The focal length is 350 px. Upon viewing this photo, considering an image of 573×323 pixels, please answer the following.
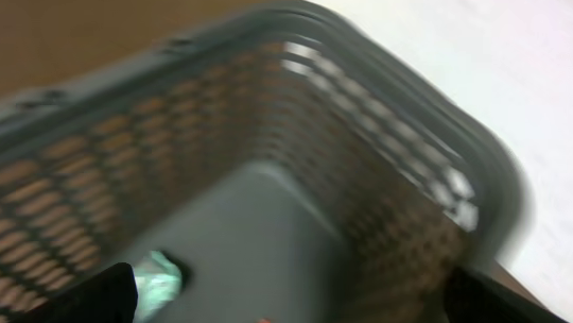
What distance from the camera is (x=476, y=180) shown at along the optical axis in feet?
0.934

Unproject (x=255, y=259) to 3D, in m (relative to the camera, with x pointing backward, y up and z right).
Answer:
(-0.451, -0.128, -0.041)

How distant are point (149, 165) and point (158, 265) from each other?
5.07 inches

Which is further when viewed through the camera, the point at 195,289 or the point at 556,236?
the point at 556,236

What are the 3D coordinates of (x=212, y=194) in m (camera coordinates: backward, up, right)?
(-0.489, -0.047, -0.104)

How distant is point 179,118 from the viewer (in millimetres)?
362

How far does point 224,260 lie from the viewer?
44.4 centimetres

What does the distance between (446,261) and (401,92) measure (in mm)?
153

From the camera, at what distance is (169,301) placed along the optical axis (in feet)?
1.334

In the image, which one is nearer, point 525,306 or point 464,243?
point 525,306

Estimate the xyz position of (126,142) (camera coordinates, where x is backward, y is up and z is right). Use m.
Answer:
(-0.319, 0.017, -0.148)

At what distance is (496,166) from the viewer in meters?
0.273

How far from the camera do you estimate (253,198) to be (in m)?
0.500

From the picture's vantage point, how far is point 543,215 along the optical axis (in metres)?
0.457

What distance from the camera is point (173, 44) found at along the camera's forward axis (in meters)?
0.290

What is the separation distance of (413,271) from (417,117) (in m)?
0.155

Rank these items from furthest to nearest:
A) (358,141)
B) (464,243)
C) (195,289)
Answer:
(195,289) → (358,141) → (464,243)

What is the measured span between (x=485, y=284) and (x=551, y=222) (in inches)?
19.33

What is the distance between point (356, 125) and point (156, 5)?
30.5 centimetres

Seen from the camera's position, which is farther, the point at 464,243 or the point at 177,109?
the point at 177,109

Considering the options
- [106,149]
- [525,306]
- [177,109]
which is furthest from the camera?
[177,109]

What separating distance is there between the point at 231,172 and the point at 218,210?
61 mm

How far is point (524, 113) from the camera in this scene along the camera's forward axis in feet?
1.348
